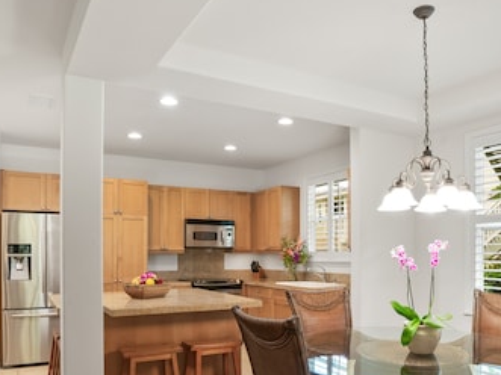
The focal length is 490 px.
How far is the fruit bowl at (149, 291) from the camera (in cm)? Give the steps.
Edge pixels: (124, 289), (169, 289)
Actual size ≈ 36.2 cm
Size in pixels = 169 - 124 = 45 px
Distance = focal length · actual size / size in pixels = 490 · 36.2 / 45 = 394.2 cm
